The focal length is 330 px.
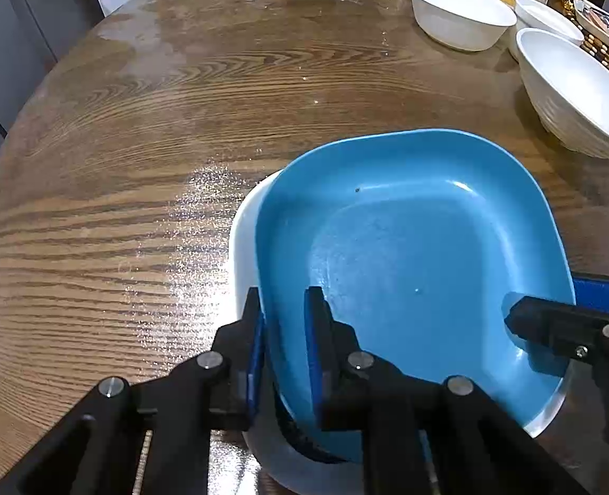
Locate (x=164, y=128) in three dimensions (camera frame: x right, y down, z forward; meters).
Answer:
(-0.100, -0.084, 0.205)

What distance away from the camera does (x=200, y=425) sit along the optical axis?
60 millimetres

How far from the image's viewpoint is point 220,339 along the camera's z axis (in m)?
0.093

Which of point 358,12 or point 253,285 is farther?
point 358,12

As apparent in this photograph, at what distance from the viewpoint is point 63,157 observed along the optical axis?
0.656 ft

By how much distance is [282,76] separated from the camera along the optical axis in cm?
22.5

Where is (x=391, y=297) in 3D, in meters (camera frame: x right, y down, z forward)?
(0.036, 0.021, 0.131)

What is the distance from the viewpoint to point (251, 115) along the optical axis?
0.674 ft

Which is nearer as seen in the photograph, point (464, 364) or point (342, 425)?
point (342, 425)

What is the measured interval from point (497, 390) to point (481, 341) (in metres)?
0.024

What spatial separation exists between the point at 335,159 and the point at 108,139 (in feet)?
0.589

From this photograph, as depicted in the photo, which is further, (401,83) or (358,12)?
(358,12)

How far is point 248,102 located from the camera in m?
0.212

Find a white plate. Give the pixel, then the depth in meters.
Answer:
(243, 225), 0.130 meters

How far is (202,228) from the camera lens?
0.554ft

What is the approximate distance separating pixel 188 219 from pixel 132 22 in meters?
0.351

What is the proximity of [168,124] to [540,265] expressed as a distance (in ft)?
0.799

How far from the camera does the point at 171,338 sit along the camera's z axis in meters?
0.144

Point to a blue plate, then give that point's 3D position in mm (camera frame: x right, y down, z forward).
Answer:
(409,251), at (46, 3, 137)
